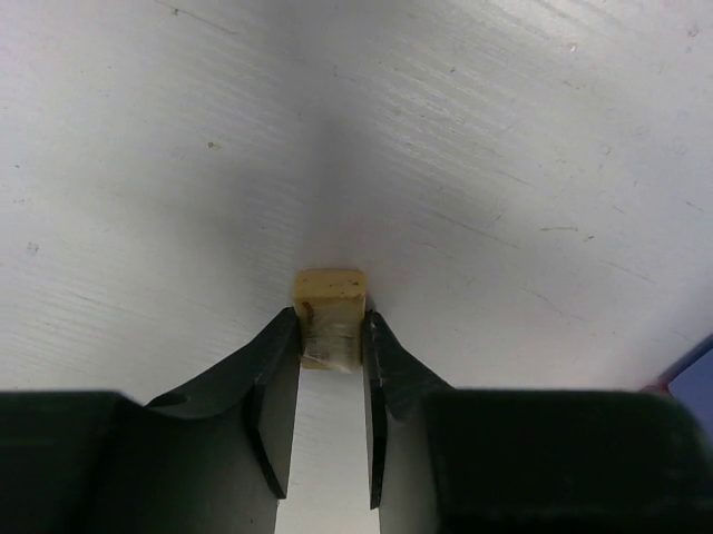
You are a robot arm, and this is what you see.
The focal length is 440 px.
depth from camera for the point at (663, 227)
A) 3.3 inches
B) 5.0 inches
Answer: B
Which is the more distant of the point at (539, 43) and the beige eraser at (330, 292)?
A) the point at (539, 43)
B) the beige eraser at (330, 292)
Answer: B
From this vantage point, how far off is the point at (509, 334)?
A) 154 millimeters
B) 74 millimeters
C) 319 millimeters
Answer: A
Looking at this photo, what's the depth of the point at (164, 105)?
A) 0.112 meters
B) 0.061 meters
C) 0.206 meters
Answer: A
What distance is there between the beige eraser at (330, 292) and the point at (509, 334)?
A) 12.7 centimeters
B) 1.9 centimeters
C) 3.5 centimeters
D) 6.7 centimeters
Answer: D
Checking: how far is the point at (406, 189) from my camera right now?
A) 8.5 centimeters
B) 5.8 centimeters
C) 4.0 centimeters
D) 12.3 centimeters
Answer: D
